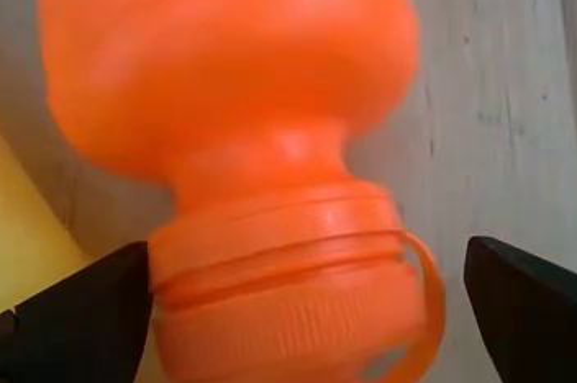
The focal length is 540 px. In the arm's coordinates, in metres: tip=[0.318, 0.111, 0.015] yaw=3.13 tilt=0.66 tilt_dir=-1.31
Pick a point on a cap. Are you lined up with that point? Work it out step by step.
Cap: at (284, 295)
Spot straight below the gripper: (325, 272)
Offset right in the picture ≈ -0.003 m
Offset up in the picture ≈ -0.007 m
Picture right, in the arm's axes = (cos(yaw), sin(yaw)) = (cos(3.13), sin(3.13)) = (-1.000, 0.012)
Picture up, in the arm's axes = (-sin(yaw), cos(yaw)) = (-0.012, -1.000)
Move = offset right × picture right + offset up × picture up = -0.003 × (-1.000, 0.012) + (-0.007) × (-0.012, -1.000) = (0.003, 0.007) m
New position = tip + move = (0.318, 0.111) + (0.003, 0.007) = (0.321, 0.118) m
Distance to move = √(0.003² + 0.007²) = 0.008 m
Lined up (within 0.02 m)? 0.008 < 0.02, so yes
